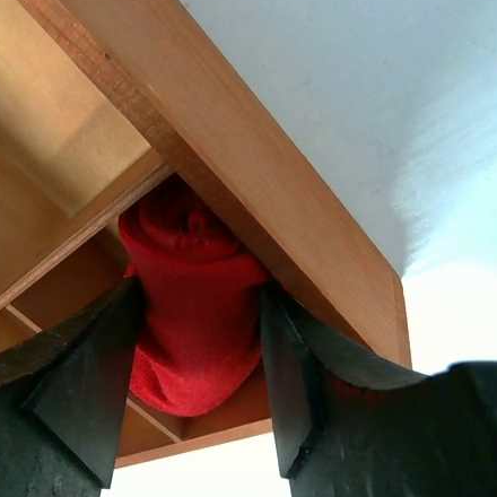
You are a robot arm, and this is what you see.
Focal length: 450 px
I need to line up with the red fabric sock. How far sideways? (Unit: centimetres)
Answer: Right: 0.1 cm
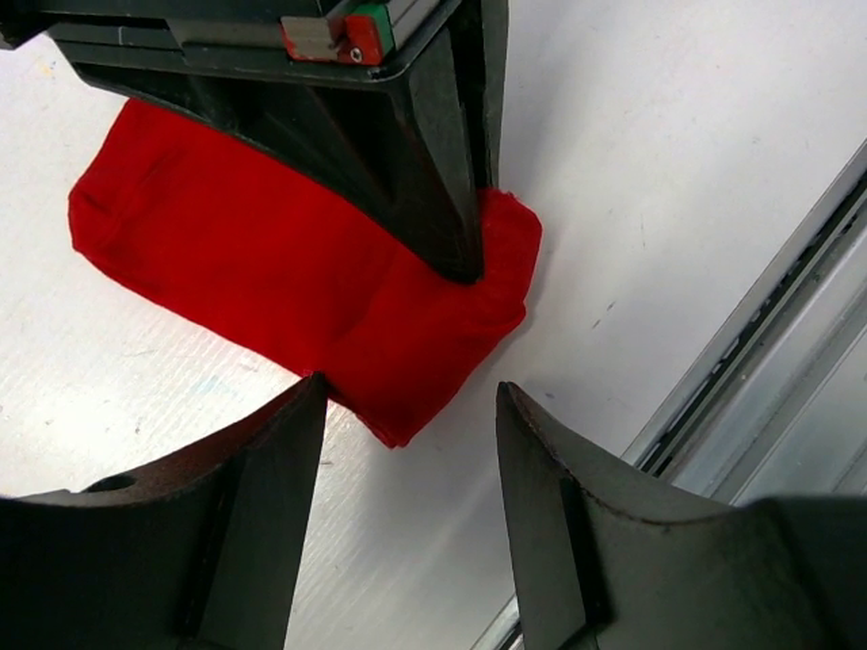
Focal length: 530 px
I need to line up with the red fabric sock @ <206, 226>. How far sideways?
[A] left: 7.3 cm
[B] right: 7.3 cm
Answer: [A] left: 7.3 cm
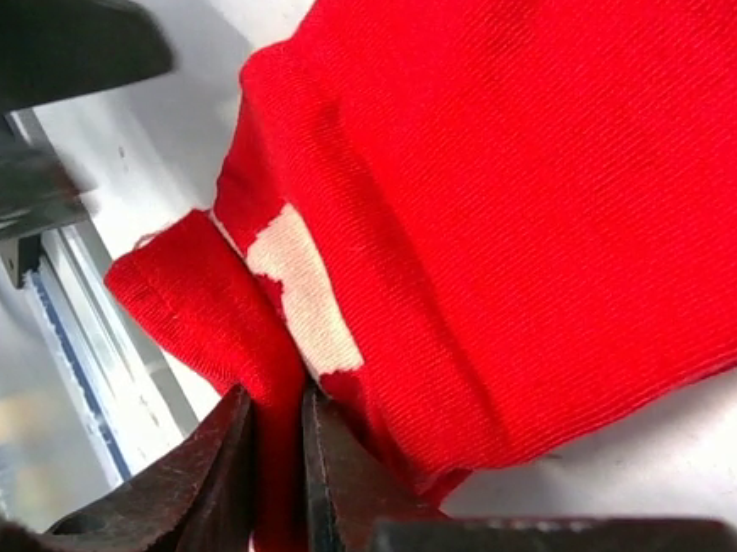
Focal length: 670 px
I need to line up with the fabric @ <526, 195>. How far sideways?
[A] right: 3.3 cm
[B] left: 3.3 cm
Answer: [A] right: 3.3 cm
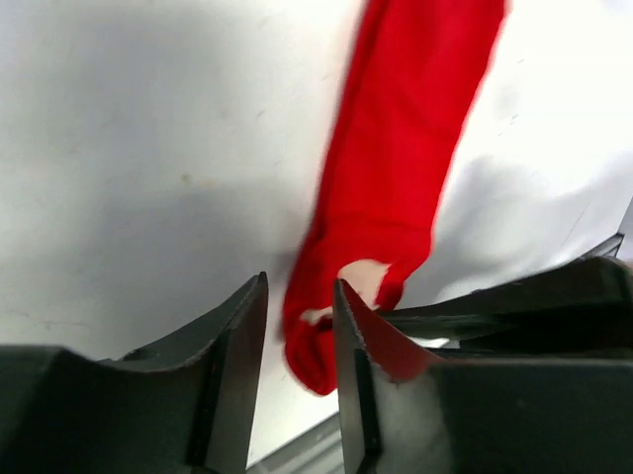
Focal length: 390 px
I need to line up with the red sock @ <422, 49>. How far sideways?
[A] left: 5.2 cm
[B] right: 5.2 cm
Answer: [B] right: 5.2 cm
